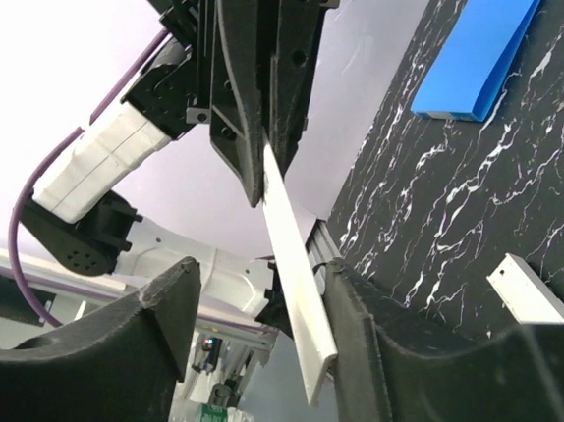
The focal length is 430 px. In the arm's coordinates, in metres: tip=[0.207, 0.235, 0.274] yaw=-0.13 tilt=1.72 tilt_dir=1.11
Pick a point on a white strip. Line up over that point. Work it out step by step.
White strip: at (316, 351)
Where the gripper would land: (298, 280)
Gap right in the image ≈ -0.002 m
Gap up in the image ≈ -0.031 m
Image right, in the arm's axes = (cos(yaw), sin(yaw)) = (cos(-0.13), sin(-0.13)) = (0.992, -0.130)
Image up, in the arm's axes = (-sin(yaw), cos(yaw)) = (0.130, 0.992)
Move = gap right · image right + gap up · image up = -0.002 · (0.992, -0.130) + (-0.031) · (0.130, 0.992) = (-0.006, -0.030) m
Goal = tip + move = (0.207, 0.235) + (-0.006, -0.030) = (0.201, 0.205) m
Distance to move = √((-0.006)² + (-0.030)²) = 0.031 m
Lined up already (within 0.02 m)? 0.031 ≥ 0.02, so no
